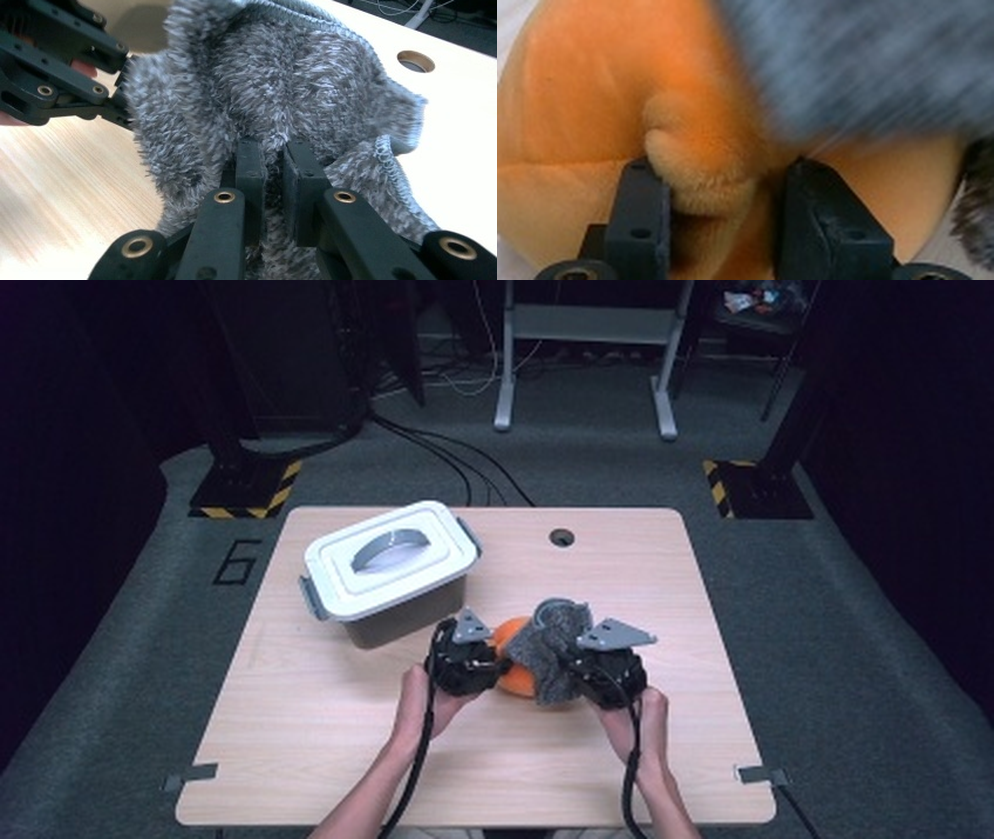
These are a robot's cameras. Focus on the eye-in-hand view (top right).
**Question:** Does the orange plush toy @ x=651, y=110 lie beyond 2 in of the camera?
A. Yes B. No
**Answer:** A.

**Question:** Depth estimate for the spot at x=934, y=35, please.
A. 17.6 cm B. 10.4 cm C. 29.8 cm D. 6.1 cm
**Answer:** B.

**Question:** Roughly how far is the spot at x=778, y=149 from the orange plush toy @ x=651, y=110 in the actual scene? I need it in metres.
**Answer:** 0.024 m

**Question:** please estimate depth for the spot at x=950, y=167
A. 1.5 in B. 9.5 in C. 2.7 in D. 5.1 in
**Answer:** D.

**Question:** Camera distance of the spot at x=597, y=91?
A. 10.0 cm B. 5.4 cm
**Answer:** A.

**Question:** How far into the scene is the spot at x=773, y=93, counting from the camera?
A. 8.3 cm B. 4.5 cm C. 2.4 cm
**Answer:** A.

